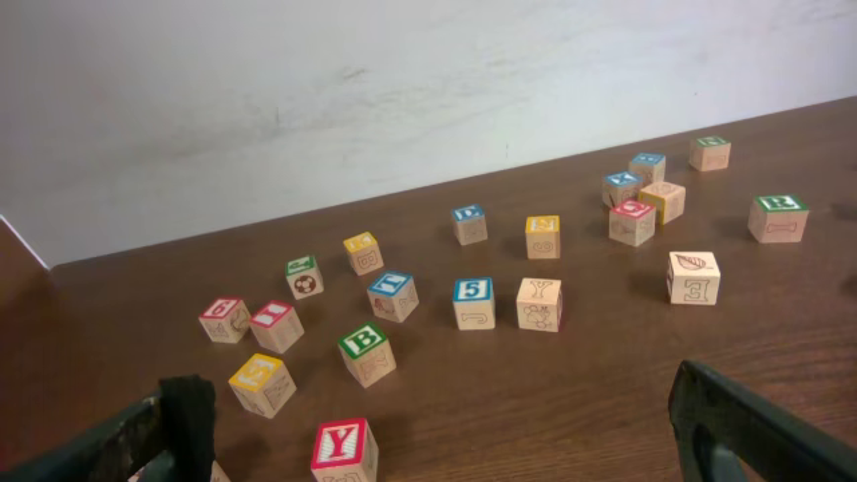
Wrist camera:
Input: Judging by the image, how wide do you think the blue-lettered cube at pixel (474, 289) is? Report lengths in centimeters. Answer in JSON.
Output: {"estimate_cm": 3.1}
